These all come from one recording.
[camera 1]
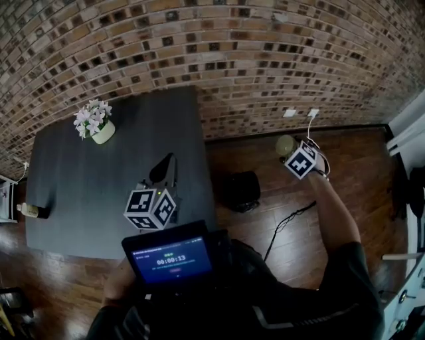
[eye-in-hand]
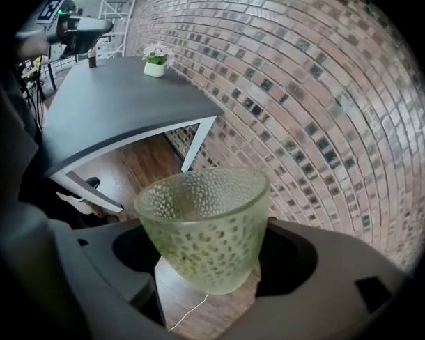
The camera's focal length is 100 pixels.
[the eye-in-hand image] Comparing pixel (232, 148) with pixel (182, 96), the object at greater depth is pixel (232, 148).
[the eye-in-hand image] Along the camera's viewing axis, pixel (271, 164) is 51.8 centimeters out.
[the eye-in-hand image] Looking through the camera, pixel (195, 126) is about 75.3 centimeters away.
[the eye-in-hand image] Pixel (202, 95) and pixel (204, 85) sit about 7.6 centimeters from each other.
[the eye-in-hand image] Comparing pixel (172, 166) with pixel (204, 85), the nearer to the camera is pixel (204, 85).
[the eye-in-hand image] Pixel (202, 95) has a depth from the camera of 54.3 centimeters.
